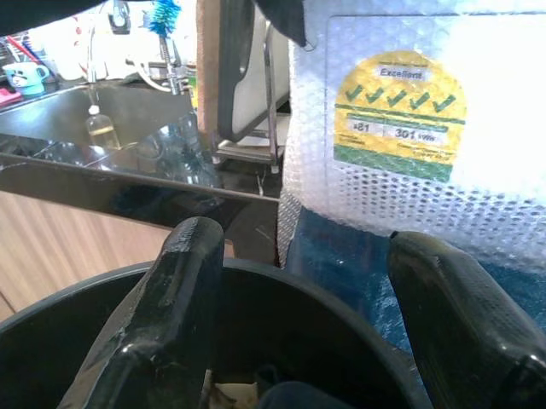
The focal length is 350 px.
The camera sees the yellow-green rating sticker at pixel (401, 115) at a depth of 227 mm.
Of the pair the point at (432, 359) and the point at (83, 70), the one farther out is the point at (83, 70).
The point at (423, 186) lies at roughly 248 mm from the camera.
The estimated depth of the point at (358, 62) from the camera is 222 mm.
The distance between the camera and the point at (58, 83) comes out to 1209 mm.
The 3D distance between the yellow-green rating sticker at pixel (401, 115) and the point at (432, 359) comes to 185 mm.
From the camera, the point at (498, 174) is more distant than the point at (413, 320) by 137 mm.
